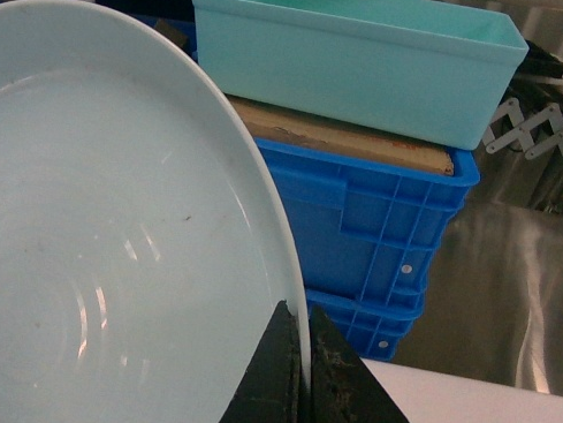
[request] Can you tell how far the teal box at (363, 48) is from the camera?
[1] 0.441m [2] 0.218m
[reply] [1] 0.441m
[request] What's the distance to pixel (190, 303) from the camera position?
[1] 0.381m [2] 0.208m [3] 0.114m [4] 0.695m
[reply] [3] 0.114m
[request] What depth would a depth sensor at the camera report for pixel (137, 184)?
[1] 0.124m [2] 0.210m [3] 0.073m
[reply] [1] 0.124m
[request] Now find how far pixel (137, 184) is from the teal box at (363, 48).
[1] 0.368m [2] 0.190m
[reply] [1] 0.368m
[request] What's the camera's distance to pixel (448, 141)?
[1] 0.065m [2] 0.125m [3] 0.462m [4] 0.240m
[reply] [3] 0.462m
[request] How far is pixel (192, 365) from me, looking through this camera?
[1] 0.177m [2] 0.280m [3] 0.112m [4] 0.070m
[reply] [3] 0.112m
